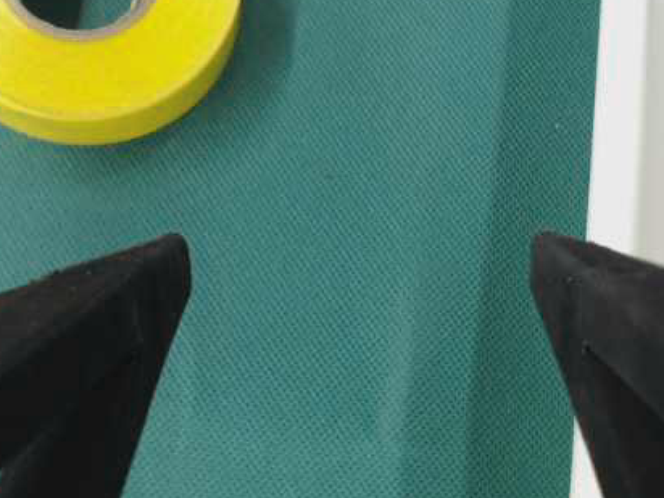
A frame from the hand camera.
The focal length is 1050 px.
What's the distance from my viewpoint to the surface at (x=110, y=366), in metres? 0.125
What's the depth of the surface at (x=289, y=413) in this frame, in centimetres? 23.9
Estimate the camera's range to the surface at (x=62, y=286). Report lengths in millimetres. 124
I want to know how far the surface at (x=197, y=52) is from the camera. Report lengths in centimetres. 23.7
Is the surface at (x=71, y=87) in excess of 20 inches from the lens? no
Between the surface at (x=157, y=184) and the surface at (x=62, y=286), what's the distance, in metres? 0.125
